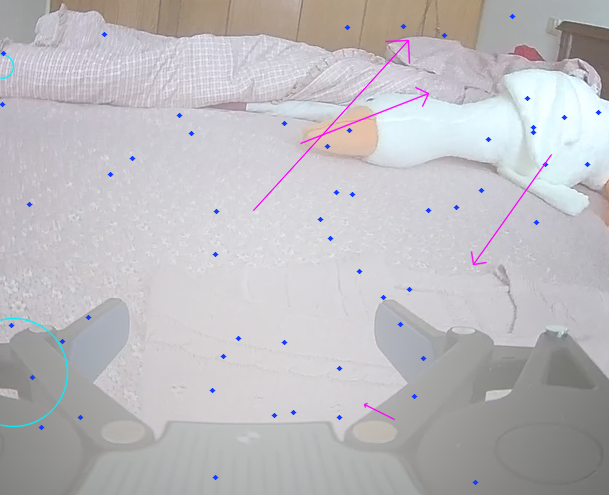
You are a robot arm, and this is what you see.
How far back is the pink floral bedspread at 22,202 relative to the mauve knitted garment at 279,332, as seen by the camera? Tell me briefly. Roughly 7.6cm.
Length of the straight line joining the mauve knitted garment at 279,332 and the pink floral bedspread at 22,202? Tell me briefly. roughly 30.9cm
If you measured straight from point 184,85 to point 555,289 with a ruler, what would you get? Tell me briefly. Roughly 72.6cm.
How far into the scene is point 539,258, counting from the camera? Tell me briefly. Estimated at 52.9cm.
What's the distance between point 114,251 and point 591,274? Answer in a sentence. I'd say 61.0cm.
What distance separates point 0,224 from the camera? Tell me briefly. Approximately 34.1cm.
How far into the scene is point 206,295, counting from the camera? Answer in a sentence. I'd say 31.9cm.
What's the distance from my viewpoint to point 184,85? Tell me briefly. 77.7cm from the camera.
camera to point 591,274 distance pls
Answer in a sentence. It's about 52.0cm away.
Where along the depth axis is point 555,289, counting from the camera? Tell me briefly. 44.3cm, roughly.
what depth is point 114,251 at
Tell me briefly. 35.7cm or so.
